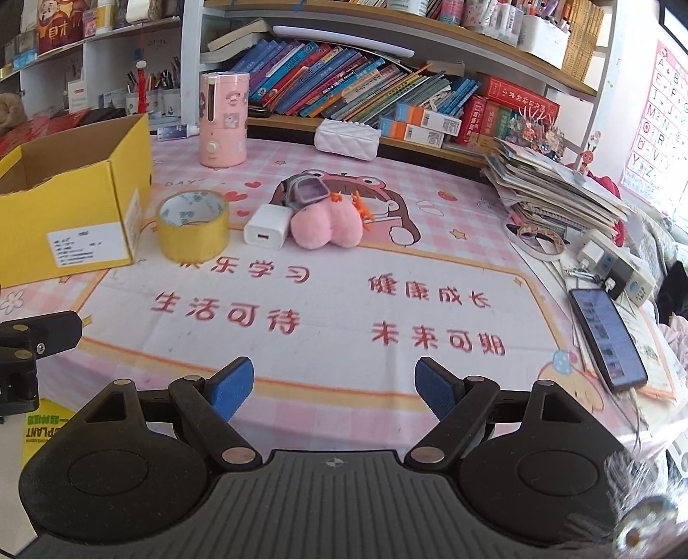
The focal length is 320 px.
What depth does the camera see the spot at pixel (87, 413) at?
0.061 metres

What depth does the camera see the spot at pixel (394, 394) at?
0.227 metres

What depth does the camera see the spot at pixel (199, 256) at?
0.297 metres

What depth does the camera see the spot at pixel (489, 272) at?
0.367 metres

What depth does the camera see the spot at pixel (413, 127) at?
0.615 metres

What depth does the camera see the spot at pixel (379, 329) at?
0.274 metres

